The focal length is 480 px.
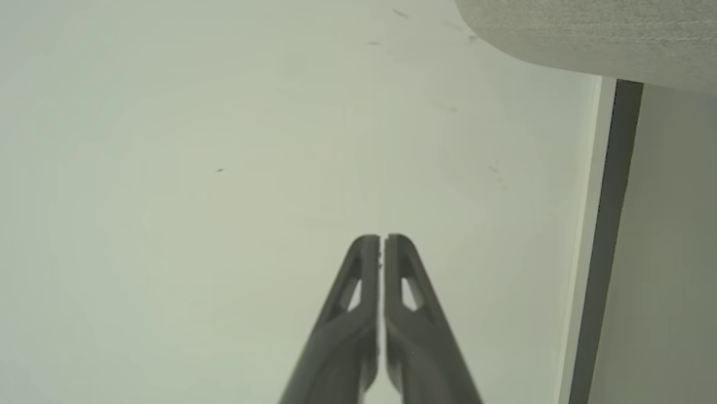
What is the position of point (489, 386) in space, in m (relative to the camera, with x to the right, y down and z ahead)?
(0.232, 0.327, 0.798)

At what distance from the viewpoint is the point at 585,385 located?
814 millimetres

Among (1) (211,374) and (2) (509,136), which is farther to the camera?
(1) (211,374)

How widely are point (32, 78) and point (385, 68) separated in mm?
419

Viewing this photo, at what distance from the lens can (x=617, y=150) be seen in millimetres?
652

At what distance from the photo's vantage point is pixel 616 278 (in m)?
0.75

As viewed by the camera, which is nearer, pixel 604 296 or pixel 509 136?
pixel 509 136

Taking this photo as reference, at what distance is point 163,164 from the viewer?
642 mm

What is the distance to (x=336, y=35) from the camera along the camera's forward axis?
594 millimetres

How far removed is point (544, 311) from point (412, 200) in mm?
307

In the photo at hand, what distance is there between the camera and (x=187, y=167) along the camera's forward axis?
0.65m

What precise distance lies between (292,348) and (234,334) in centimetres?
9.2

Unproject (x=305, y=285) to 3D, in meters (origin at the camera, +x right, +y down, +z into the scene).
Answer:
(-0.078, 0.126, 0.718)

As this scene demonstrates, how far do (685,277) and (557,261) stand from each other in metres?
0.18

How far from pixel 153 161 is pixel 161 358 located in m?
0.32

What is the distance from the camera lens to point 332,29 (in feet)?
1.94

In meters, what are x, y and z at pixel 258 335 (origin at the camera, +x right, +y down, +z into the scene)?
(-0.156, 0.209, 0.744)

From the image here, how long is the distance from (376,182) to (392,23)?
205mm

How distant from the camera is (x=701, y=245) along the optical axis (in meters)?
0.56

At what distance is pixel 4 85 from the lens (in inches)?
23.24

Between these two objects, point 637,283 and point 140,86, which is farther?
point 637,283
